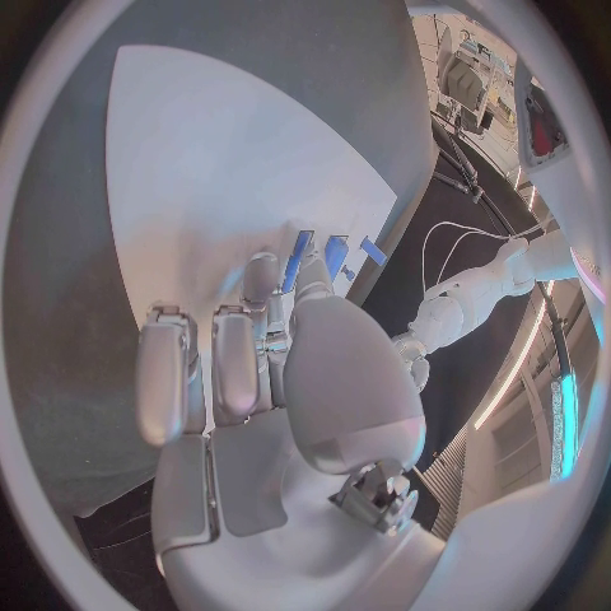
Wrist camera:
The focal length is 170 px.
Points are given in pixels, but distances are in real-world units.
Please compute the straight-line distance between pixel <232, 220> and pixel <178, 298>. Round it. 5 centimetres
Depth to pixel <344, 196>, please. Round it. 16 centimetres
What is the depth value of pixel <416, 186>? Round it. 37 centimetres
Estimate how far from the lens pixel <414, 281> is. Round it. 63 centimetres
